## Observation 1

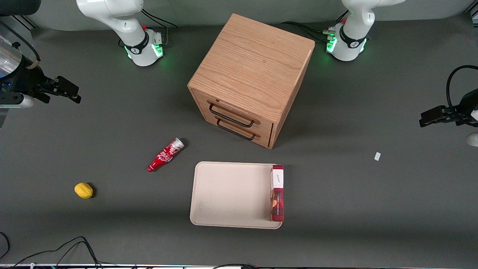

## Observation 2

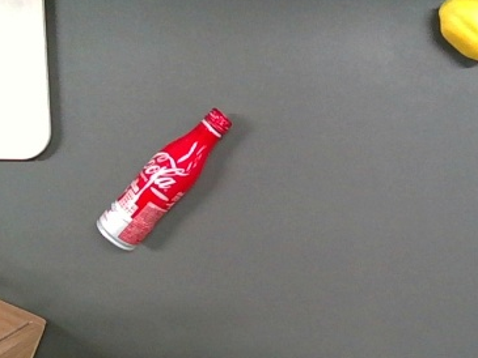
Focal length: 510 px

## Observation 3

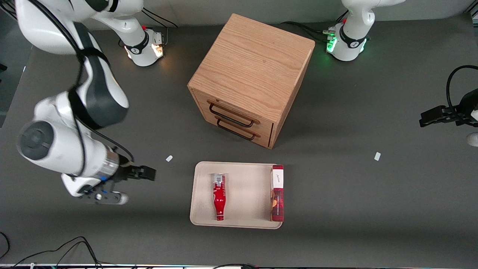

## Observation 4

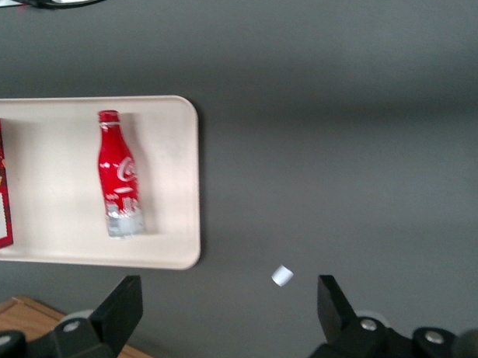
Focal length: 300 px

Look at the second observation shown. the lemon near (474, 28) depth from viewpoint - 0.527m.
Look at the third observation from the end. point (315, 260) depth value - 0.597m.
